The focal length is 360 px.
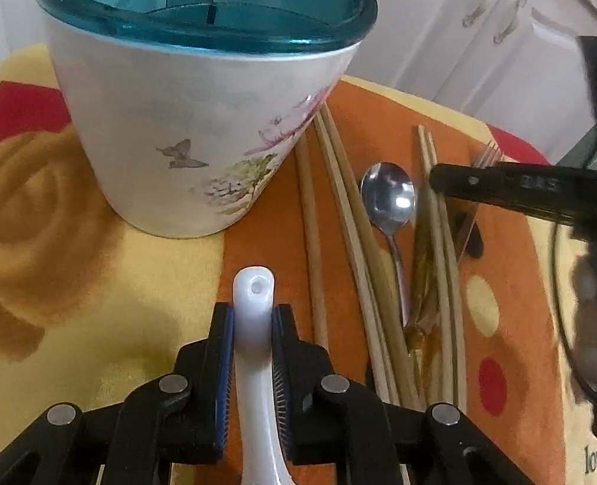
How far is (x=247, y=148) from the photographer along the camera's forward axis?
4.40 inches

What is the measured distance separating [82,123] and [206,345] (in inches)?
3.35

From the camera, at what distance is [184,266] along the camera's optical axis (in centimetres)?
16.3

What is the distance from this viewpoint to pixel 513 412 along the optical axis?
0.604 feet

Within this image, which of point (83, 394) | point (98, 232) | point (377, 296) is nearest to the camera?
point (83, 394)

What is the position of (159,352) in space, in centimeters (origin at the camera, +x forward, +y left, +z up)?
(14.0, 5.8, -4.7)

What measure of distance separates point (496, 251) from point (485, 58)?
483mm

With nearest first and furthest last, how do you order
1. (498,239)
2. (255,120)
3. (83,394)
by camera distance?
(255,120), (83,394), (498,239)

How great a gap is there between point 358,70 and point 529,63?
34.7 centimetres

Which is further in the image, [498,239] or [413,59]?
[413,59]

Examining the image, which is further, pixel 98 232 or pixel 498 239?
pixel 498 239

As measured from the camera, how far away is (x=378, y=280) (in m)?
0.189

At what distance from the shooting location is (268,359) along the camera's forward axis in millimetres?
120

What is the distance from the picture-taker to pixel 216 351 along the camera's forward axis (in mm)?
93

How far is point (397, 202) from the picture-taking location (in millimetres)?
206

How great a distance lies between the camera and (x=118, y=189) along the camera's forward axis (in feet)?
0.447

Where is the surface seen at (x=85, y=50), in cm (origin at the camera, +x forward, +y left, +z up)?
(6.9, 5.1, 4.8)

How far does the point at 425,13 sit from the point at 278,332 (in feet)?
1.888

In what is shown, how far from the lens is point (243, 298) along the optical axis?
0.120 meters

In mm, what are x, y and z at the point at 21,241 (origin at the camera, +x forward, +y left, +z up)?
(138, 132, -1)

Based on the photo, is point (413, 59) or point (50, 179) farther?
point (413, 59)

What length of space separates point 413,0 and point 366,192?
0.444 metres

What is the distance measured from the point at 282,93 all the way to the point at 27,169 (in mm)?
156
